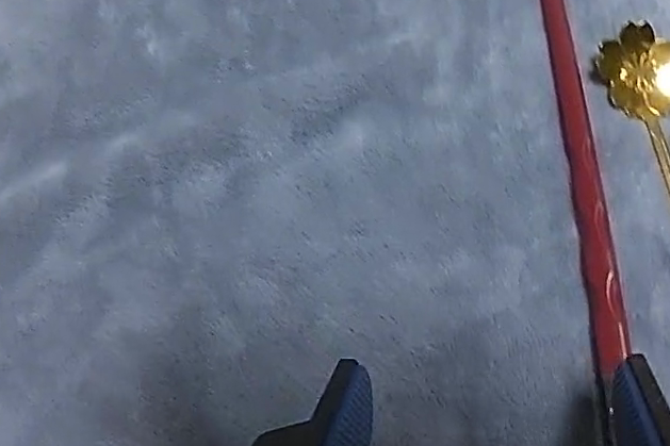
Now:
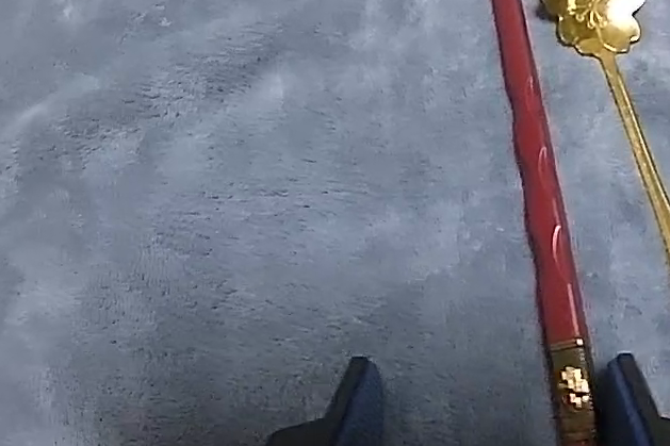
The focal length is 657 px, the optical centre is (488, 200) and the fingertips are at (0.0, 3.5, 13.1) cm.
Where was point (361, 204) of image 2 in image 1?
[436, 246]
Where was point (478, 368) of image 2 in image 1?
[536, 394]
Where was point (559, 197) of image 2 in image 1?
[611, 246]
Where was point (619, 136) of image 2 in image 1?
[661, 193]
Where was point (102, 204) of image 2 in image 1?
[196, 233]
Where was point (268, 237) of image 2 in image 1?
[353, 273]
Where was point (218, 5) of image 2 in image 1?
[302, 54]
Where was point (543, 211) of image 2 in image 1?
[598, 258]
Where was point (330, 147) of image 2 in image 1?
[409, 193]
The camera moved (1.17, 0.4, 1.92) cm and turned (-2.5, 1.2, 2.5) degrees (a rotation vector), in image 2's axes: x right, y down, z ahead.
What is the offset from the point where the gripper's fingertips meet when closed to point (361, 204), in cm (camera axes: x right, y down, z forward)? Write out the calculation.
In image 1: (436, 246)
Lens distortion: small
Without the rotation = (436, 246) rotated by (2.5, -1.2, -2.5) degrees = (424, 220)
Parallax in x = 424 − 361 = 63 px
Pixels from centre = 424 − 488 = -64 px
Depth = (focal length × move right − pixels from centre × move ahead) / parallax = (657 × 1.17 − (-64) × 1.92) / 63 = (768.69 − (-122.88)) / 63 = 891.57 / 63 = 14.2 cm
Right of the camera = (x − centre x) × depth / focal length = (361 − 488) × 14.2 / 657 = -2.7 cm
Down from the camera = (y − centre y) × depth / focal length = (204 − 200) × 14.2 / 657 = 0.1 cm
From the fingertips = (right, down, depth) − fingertips = (-2.7, 0.1, 14.2) − (0.0, 3.5, 13.1) = (-2.7, -3.4, 1.1) cm
Between the fingers? no
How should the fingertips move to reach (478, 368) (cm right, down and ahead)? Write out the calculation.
In image 1: (536, 394)
Lens distortion: small
Without the rotation = (536, 394) rotated by (2.5, -1.2, -2.5) degrees = (529, 361)
Parallax in x = 529 − 478 = 51 px
Pixels from centre = 529 − 488 = 41 px
Depth = (focal length × move right − pixels from centre × move ahead) / parallax = (657 × 1.17 − 41 × 1.92) / 51 = (768.69 − 78.72) / 51 = 689.97 / 51 = 13.5 cm
Right of the camera = (x − centre x) × depth / focal length = (478 − 488) × 13.5 / 657 = -0.2 cm
Down from the camera = (y − centre y) × depth / focal length = (368 − 200) × 13.5 / 657 = 3.5 cm
From the fingertips = (right, down, depth) − fingertips = (-0.2, 3.5, 13.5) − (0.0, 3.5, 13.1) = (-0.2, 0.0, 0.4) cm
Between the fingers? yes
